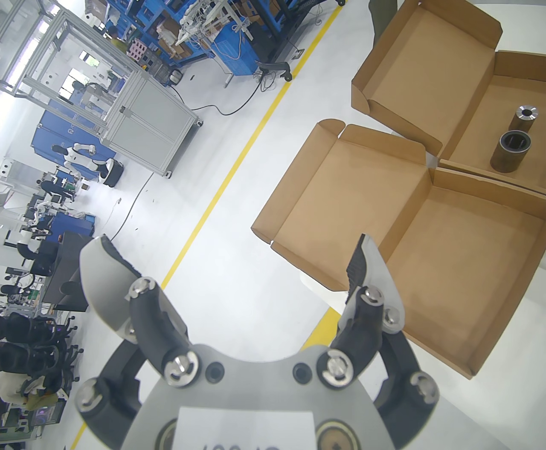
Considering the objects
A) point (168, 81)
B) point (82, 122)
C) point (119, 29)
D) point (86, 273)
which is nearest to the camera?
point (86, 273)

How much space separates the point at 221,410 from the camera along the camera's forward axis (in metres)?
0.053

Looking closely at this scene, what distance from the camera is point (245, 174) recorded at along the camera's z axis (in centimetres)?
183.0

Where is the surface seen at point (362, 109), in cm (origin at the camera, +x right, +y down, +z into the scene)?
(20.9, -23.7, 39.4)

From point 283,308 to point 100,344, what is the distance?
7.775ft

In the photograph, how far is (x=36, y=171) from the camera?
169.14 inches

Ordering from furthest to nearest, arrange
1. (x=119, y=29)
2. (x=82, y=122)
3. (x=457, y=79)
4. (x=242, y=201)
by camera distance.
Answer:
(x=119, y=29) → (x=82, y=122) → (x=242, y=201) → (x=457, y=79)

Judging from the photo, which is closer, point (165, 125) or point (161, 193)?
point (165, 125)

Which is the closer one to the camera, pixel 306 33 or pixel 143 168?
pixel 306 33

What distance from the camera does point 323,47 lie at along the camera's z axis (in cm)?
174.6

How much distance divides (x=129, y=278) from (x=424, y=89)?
0.588 m

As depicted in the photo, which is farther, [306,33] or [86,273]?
[306,33]

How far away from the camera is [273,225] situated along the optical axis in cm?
48.9

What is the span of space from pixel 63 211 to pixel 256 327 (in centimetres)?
522.6

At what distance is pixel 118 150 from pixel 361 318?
2826 millimetres

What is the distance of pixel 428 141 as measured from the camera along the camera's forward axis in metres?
0.370

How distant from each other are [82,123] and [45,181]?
3.464 meters

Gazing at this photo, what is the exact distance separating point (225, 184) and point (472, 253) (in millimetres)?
1813

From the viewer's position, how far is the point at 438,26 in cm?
38.5

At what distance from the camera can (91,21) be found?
293.1 centimetres

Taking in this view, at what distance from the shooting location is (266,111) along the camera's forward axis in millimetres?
1928

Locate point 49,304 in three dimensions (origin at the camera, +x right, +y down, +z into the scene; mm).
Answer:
(-2608, 962, 2365)

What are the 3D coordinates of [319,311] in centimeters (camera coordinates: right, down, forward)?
(33.7, 45.3, 109.6)
